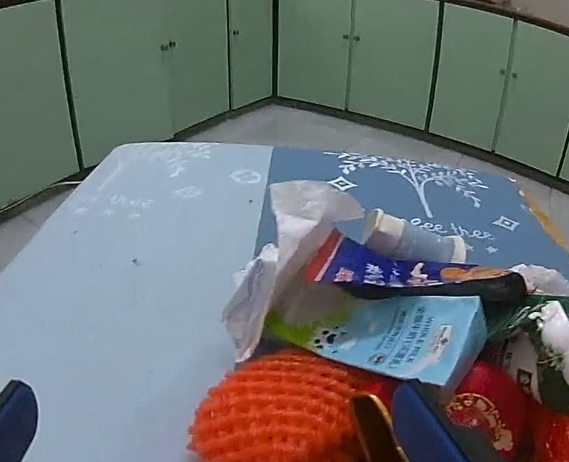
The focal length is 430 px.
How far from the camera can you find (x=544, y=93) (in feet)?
5.583

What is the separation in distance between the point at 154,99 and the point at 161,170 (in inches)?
55.20

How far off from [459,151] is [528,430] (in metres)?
2.115

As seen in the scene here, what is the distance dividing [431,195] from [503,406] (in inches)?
12.48

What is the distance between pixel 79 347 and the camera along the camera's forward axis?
0.832 feet

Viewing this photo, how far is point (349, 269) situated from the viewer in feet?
0.784

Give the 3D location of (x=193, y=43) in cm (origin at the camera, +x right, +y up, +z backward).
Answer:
(-38.4, 86.2, -180.9)

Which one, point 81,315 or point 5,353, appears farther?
point 81,315

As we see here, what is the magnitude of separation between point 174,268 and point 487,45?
200.9 cm

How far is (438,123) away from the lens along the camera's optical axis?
82.20 inches

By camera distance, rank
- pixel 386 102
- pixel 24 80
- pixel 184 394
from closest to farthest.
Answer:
pixel 184 394, pixel 24 80, pixel 386 102

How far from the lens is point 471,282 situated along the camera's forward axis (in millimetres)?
204

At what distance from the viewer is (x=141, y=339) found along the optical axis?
26.4 cm

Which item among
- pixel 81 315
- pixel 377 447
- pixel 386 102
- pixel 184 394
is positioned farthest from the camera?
pixel 386 102

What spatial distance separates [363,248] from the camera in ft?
0.919

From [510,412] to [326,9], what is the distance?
91.38 inches

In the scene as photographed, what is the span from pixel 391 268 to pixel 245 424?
0.141 metres

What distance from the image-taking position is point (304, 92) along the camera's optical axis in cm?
243.4

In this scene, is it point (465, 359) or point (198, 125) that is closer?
point (465, 359)

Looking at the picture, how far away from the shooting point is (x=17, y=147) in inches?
49.10

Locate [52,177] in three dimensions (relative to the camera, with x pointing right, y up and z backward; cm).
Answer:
(-84.1, 21.2, -141.6)

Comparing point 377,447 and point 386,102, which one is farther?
point 386,102

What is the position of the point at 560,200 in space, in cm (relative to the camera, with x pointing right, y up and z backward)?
(130.7, 16.7, -172.6)
